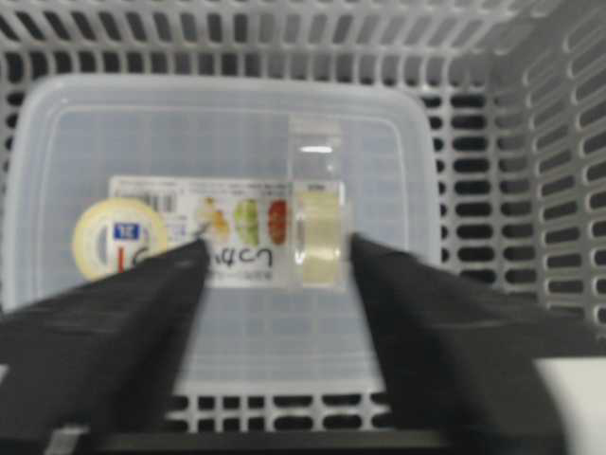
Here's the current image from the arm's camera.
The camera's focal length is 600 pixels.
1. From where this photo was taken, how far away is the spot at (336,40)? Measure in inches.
The distance from the camera to the spot at (336,40) is 15 inches.
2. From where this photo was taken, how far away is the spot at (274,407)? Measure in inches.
The distance from the camera to the spot at (274,407) is 13 inches.
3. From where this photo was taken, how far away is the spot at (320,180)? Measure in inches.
The distance from the camera to the spot at (320,180) is 11 inches.
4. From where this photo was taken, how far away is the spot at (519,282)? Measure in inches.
The distance from the camera to the spot at (519,282) is 15 inches.
